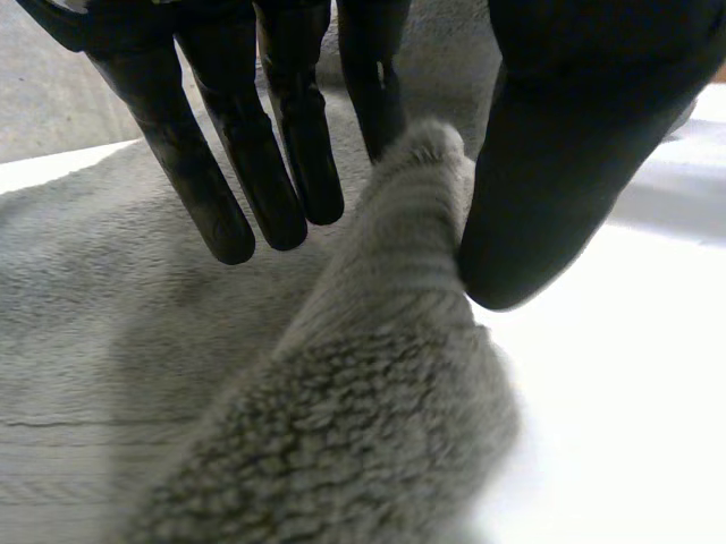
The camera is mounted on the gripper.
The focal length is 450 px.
distance camera the point at <65, 119>
Measure in centimeters. Round it.
approximately 55 centimetres
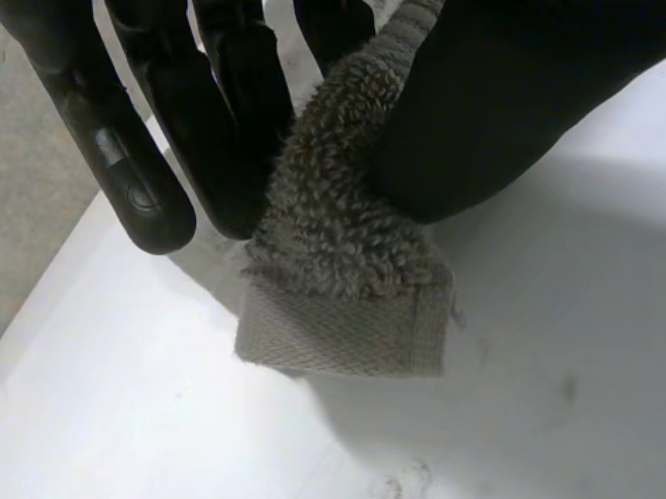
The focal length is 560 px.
distance camera the point at <14, 62>
Measure in centimeters. Round it.
approximately 55 centimetres
